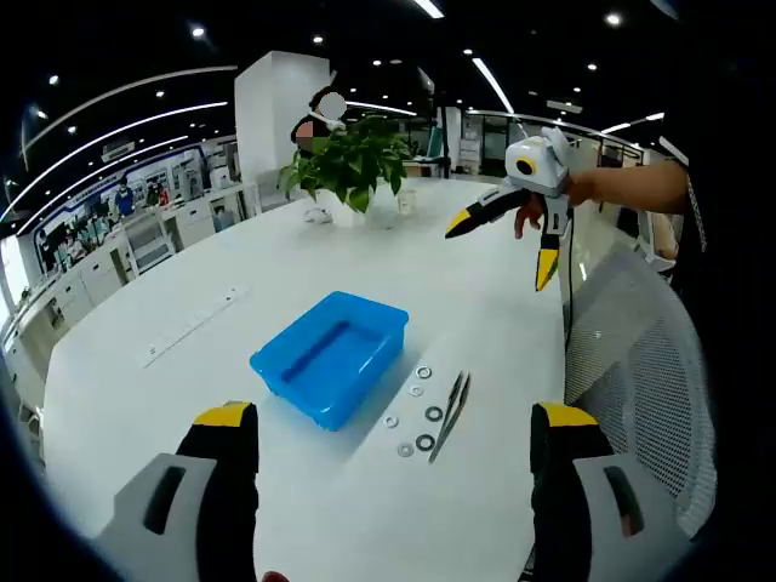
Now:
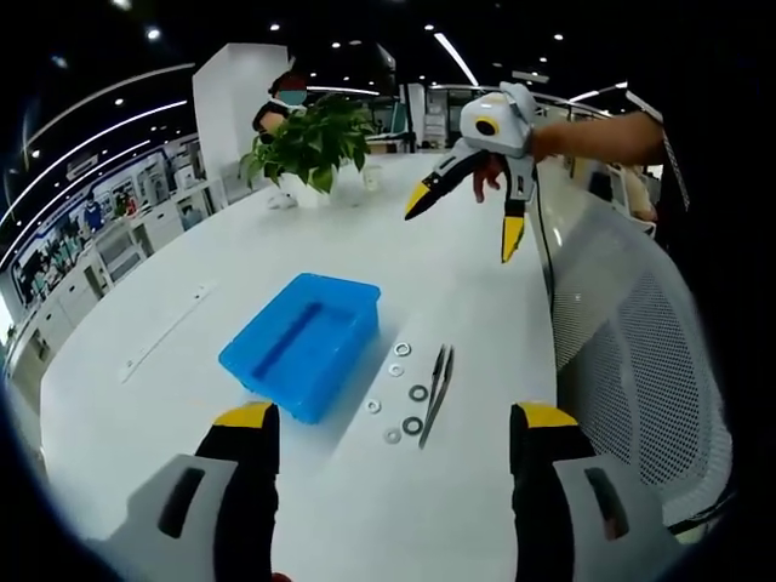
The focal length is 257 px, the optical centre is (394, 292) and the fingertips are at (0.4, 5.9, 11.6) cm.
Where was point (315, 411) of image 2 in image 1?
[337, 420]
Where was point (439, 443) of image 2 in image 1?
[450, 460]
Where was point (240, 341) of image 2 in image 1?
[271, 347]
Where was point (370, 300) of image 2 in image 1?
[398, 323]
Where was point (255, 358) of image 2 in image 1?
[284, 364]
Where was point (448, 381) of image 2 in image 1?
[462, 405]
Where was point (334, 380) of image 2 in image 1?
[357, 393]
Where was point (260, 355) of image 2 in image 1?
[288, 362]
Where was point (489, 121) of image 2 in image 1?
[527, 161]
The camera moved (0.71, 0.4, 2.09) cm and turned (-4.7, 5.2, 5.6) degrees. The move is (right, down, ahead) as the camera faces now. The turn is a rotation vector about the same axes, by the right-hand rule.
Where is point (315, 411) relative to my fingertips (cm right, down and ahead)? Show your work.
Same point in image 1: (337, 420)
Lens distortion: too large to triangulate
Depth by eye: about 20.8 cm
Right of the camera: about -7.1 cm
Down from the camera: about 10.9 cm
Offset = (right, down, depth) - fingertips = (-7.1, 10.9, 20.8) - (0.4, 5.9, 11.6) = (-7.5, 5.0, 9.2) cm
Is that point where the fingertips would close? no
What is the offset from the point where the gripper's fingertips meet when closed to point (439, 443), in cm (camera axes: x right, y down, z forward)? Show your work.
Same point in image 1: (450, 460)
Lens distortion: too large to triangulate
Depth by eye: about 19.6 cm
Right of the camera: about 4.0 cm
Down from the camera: about 13.4 cm
Offset = (right, down, depth) - fingertips = (4.0, 13.4, 19.6) - (0.4, 5.9, 11.6) = (3.6, 7.5, 8.0) cm
Is that point where the fingertips would close? no
